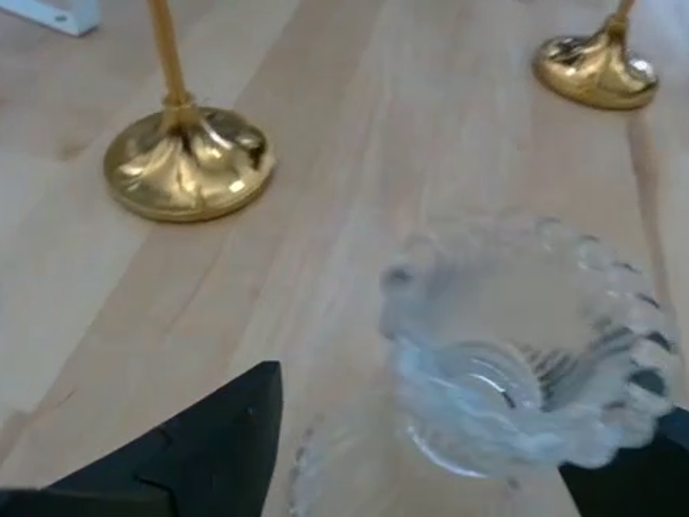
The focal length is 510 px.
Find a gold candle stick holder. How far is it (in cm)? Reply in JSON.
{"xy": [589, 69], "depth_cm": 25.7}
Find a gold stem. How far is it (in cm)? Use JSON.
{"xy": [177, 99], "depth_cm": 18.8}
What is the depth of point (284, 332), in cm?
16.6
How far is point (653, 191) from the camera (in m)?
0.22
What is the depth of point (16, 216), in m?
0.19
